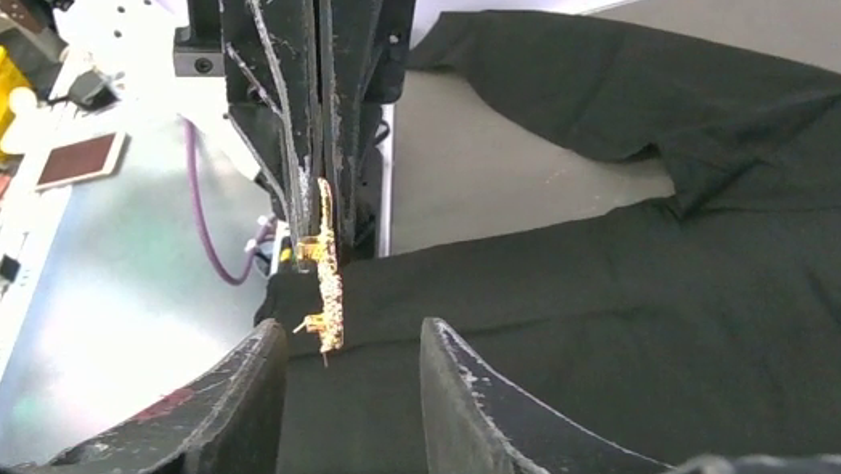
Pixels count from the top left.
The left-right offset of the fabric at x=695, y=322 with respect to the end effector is 24.6 centimeters right.
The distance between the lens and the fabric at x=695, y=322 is 46.3 centimeters.
